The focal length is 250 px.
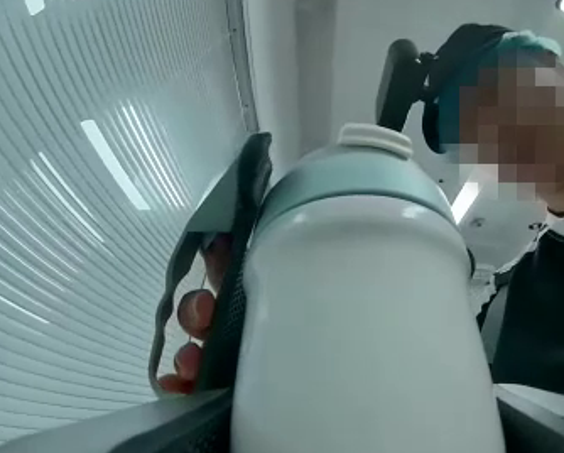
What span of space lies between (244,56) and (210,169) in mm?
580

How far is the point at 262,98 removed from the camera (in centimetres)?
141.6

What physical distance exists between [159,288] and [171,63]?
1.964 ft

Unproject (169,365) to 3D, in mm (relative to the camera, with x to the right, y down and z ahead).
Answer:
(-338, 375, 671)

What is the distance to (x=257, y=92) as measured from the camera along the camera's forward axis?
1.297 meters

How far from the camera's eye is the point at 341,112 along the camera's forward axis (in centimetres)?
220.4

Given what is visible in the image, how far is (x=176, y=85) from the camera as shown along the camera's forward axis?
0.719 m

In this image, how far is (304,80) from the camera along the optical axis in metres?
2.146

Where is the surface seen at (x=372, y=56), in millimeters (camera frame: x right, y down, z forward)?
(593, -1313, 1718)

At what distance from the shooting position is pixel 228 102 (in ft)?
3.528

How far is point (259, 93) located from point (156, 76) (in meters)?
0.814

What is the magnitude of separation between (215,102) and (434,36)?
1651mm

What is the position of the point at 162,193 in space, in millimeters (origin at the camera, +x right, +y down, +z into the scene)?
(-323, -92, 711)

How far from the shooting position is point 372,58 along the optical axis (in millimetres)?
1724

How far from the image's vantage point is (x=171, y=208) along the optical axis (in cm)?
74.8

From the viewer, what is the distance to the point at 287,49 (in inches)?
69.26
